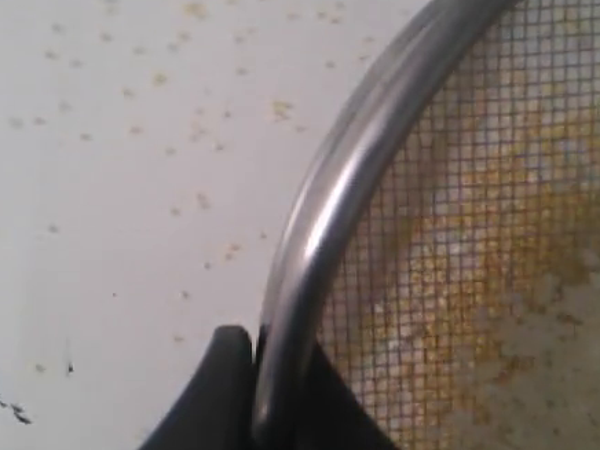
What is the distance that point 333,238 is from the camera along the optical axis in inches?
3.65

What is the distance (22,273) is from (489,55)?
0.124 metres

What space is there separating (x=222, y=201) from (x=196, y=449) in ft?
0.305

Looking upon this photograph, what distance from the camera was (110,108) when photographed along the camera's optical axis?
0.519 feet

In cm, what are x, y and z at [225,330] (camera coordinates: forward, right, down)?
(11.5, -1.3, 1.8)

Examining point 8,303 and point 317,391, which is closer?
point 317,391

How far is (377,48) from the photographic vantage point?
0.172 m

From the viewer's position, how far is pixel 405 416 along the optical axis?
0.173 metres

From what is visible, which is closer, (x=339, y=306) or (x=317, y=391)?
(x=317, y=391)

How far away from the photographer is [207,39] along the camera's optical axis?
0.162 m

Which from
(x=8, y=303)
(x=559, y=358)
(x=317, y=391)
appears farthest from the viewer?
(x=559, y=358)

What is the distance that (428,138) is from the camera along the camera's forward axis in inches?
6.61

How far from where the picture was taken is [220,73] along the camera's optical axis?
0.536 ft

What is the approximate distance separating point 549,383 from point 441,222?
49mm

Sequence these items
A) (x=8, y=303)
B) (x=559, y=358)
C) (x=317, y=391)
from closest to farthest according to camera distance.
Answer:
(x=317, y=391), (x=8, y=303), (x=559, y=358)

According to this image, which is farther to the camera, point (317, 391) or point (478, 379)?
point (478, 379)

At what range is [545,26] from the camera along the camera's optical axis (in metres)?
0.169

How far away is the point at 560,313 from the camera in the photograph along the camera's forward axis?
17.7 cm

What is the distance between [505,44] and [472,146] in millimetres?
26

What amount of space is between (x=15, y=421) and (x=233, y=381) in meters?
0.092

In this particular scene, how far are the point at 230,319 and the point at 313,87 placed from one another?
0.203 ft

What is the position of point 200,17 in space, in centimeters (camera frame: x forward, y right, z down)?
(16.1, -2.4, -5.0)

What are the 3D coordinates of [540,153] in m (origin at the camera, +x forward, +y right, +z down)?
(0.172, 0.059, -0.018)
